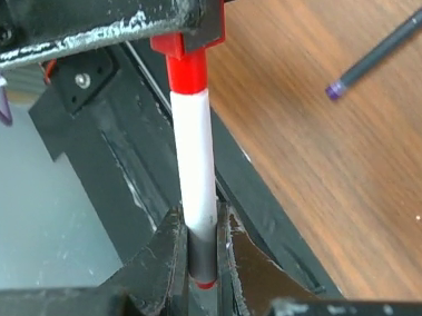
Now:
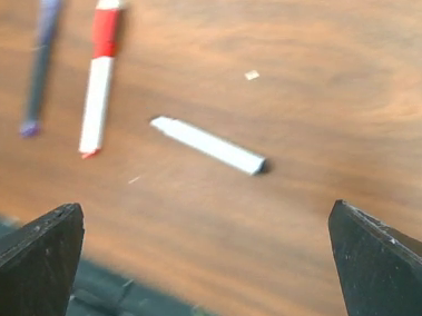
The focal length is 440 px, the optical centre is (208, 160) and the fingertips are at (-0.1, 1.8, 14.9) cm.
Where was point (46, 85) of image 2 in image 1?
[386, 57]
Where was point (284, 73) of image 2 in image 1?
out of view
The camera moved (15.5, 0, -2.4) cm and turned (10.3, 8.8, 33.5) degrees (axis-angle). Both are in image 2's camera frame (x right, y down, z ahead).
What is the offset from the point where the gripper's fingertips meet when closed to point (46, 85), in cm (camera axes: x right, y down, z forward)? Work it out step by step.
In image 1: (386, 57)
Lens distortion: small
With the camera's turn undone = (386, 57) rotated by (-10.3, -8.8, -33.5) degrees = (252, 80)
Shift in x = 252 − 46 = 206 px
Pixels from centre = 252 − 208 = 44 px
Depth = (focal length × move right − pixels from centre × move ahead) / shift = (440 × 15.5 − 44 × (-2.4)) / 206 = (6820 − (-105.6)) / 206 = 6925.6 / 206 = 33.6 cm
Right of the camera = (x − centre x) × depth / focal length = (46 − 208) × 33.6 / 440 = -12.4 cm
Down from the camera = (y − centre y) × depth / focal length = (85 − 160) × 33.6 / 440 = -5.7 cm
Offset = (right, down, depth) − fingertips = (-12.4, -5.7, 33.6) − (-0.1, 1.8, 14.9) = (-12.3, -7.5, 18.7) cm
Would closing now pinch that exact spot? no
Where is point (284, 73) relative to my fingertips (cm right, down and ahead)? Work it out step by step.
In image 1: out of view, so can't triangulate
Estimated depth ≈ 26.9 cm
Right of the camera = (x − centre x) × depth / focal length = (284 − 208) × 26.9 / 440 = 4.6 cm
Down from the camera = (y − centre y) × depth / focal length = (73 − 160) × 26.9 / 440 = -5.3 cm
Offset = (right, down, depth) − fingertips = (4.6, -5.3, 26.9) − (-0.1, 1.8, 14.9) = (4.7, -7.1, 12.0) cm
Would closing now pinch that exact spot? no
